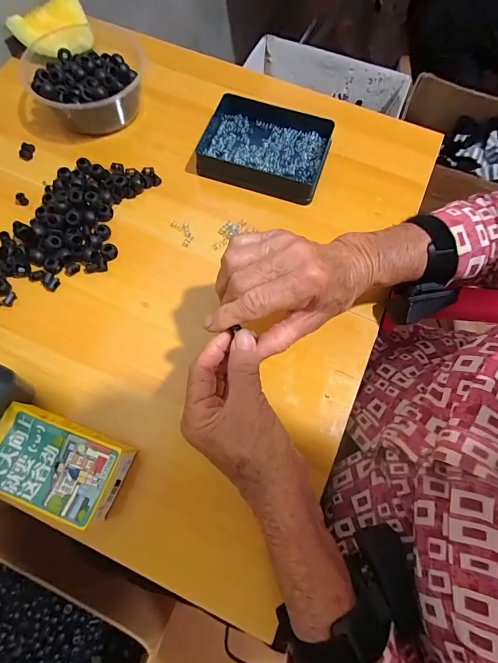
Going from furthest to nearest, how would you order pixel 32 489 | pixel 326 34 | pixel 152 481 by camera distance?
pixel 326 34 → pixel 152 481 → pixel 32 489

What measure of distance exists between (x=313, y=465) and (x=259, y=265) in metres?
0.192

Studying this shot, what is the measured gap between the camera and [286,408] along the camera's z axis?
336 millimetres

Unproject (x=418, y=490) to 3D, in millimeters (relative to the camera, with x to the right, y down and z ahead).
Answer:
(127, 119, 261)

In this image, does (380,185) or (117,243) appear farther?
(380,185)

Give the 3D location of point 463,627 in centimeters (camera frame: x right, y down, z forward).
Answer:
(12.5, 17.2, 20.3)

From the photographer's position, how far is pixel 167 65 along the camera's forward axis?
497 mm

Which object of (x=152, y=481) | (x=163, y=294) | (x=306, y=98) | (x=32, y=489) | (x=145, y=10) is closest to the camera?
(x=32, y=489)

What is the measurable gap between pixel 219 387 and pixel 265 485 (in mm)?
86

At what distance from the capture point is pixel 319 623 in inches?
8.30

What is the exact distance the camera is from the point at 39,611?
0.660 meters

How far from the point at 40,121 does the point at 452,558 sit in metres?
0.618

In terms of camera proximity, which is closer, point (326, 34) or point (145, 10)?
point (145, 10)

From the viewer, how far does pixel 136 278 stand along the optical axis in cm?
37.8

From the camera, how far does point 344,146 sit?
0.453 m

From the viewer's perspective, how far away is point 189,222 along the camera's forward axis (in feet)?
1.332

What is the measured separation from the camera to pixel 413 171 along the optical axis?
444 millimetres

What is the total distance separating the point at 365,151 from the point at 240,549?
0.474 m

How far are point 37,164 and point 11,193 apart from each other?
1.92 inches

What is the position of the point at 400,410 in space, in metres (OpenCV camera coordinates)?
(0.141, 0.073, 0.324)

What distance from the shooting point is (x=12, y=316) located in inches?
14.24

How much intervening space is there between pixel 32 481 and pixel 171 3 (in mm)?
987

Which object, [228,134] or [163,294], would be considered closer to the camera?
[163,294]
